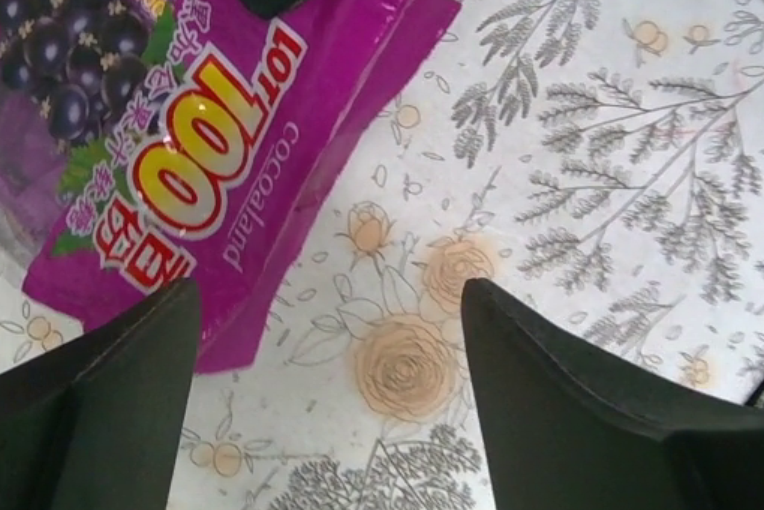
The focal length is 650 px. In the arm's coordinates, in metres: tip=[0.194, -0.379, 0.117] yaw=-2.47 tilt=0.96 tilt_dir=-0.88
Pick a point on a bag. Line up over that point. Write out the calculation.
Bag: pixel (122, 125)
Going straight down, the gripper lands at: (342, 273)
Error right in the image ~ -0.057 m
Error up in the image ~ 0.040 m
Image right, in the arm's axes = (cos(yaw), sin(yaw)) = (cos(-2.47), sin(-2.47)) = (-0.783, -0.622)
Image up, in the arm's axes = (-sin(yaw), cos(yaw)) = (0.622, -0.783)
Move = error right * image right + error up * image up = -0.057 * (-0.783, -0.622) + 0.040 * (0.622, -0.783) = (0.070, 0.004) m
Goal = tip + move = (0.194, -0.379) + (0.070, 0.004) = (0.264, -0.375) m
Length of the move = sqrt(0.070**2 + 0.004**2) = 0.070 m
Lined up already (within 0.02 m)? 0.070 >= 0.02, so no
